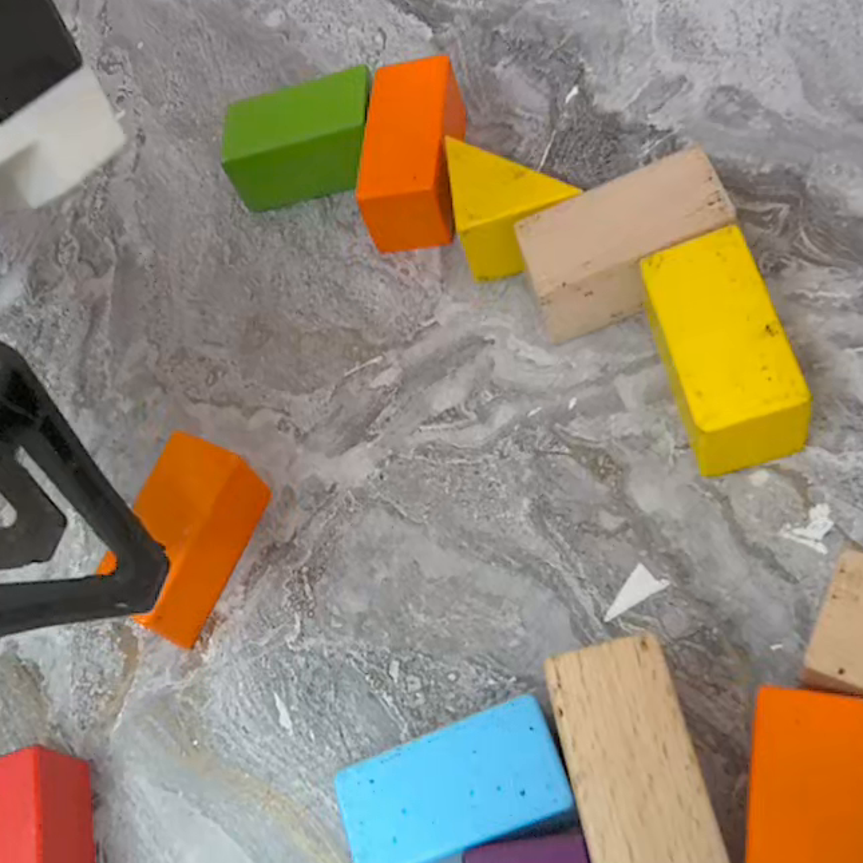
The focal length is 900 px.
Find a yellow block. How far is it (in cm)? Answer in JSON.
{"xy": [741, 388], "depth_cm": 24.0}
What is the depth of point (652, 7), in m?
0.342
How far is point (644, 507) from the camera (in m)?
0.267
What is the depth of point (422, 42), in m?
0.383
